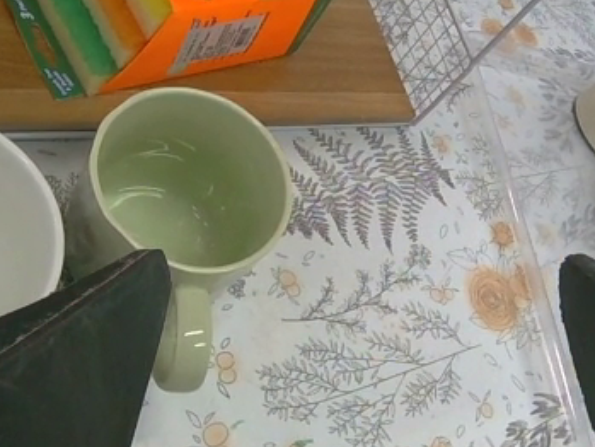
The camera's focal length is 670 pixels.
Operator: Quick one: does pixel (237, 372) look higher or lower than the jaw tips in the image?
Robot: Lower
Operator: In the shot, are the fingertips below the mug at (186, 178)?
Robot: Yes
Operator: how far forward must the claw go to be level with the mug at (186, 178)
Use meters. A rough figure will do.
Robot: About 0.14 m
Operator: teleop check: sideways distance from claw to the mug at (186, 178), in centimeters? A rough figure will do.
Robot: 9 cm to the left
